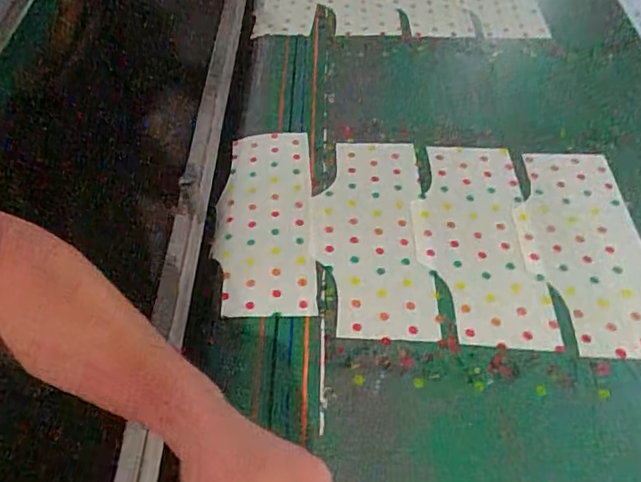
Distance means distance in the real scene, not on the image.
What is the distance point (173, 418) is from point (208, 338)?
0.207 metres

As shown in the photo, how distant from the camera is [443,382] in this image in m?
0.546

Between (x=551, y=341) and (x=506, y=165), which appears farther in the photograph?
(x=506, y=165)

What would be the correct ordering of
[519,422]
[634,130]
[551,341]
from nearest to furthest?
[519,422], [551,341], [634,130]

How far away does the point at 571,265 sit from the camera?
64.4 cm

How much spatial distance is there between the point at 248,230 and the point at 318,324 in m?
0.155

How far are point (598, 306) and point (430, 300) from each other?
0.580ft

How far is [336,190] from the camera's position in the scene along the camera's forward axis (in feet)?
2.311

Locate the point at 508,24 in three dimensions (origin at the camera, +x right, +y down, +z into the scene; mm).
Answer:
(310, -361, 942)

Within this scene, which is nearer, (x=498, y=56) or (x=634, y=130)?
(x=498, y=56)

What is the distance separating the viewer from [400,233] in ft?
2.160

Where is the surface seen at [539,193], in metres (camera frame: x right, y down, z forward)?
(0.269, -0.059, 0.711)

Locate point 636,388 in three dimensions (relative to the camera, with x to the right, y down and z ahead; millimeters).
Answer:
(297, 139, 556)

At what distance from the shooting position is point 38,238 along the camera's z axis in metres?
0.419

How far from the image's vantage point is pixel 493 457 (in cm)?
50.4

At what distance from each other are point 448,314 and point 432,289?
0.035 meters

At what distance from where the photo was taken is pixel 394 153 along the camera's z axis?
0.756 metres

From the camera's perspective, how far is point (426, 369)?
0.551m

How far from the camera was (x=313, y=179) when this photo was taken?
71.2 cm

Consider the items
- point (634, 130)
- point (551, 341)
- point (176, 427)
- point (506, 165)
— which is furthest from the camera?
point (634, 130)

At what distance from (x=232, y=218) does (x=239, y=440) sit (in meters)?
0.345

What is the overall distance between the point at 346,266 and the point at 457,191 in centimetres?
18.8

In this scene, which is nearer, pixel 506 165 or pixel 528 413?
pixel 528 413
